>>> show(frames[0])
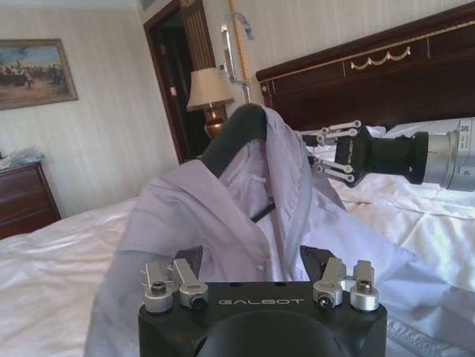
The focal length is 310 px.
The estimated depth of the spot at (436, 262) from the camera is 0.62 meters.
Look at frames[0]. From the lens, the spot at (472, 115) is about 1.59 meters away.
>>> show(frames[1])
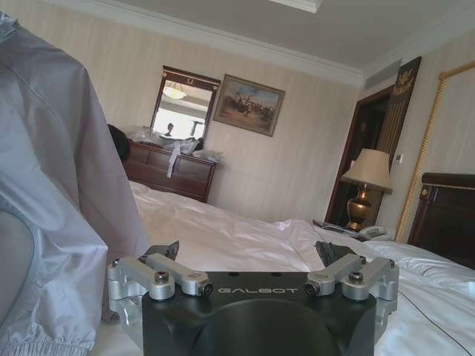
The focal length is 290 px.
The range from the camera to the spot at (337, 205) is 3.78 meters.
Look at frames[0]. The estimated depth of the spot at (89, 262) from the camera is 0.96 meters.
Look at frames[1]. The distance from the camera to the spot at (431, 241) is 1.91 meters.
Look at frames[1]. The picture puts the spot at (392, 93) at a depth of 2.91 meters.
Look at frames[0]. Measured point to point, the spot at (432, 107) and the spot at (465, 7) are 0.48 meters apart.
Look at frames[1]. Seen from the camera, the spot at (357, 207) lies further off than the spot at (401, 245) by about 0.74 meters.
